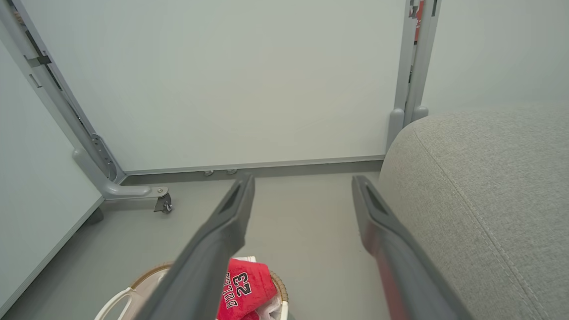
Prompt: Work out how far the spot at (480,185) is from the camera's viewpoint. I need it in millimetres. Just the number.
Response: 270

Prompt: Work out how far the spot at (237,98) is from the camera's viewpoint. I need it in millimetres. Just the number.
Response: 709

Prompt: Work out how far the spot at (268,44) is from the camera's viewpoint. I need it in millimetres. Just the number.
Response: 620

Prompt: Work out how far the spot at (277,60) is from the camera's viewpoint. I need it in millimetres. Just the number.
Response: 639

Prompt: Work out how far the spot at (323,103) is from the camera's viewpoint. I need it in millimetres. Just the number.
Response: 694

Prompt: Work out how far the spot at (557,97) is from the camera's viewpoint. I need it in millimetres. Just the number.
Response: 613

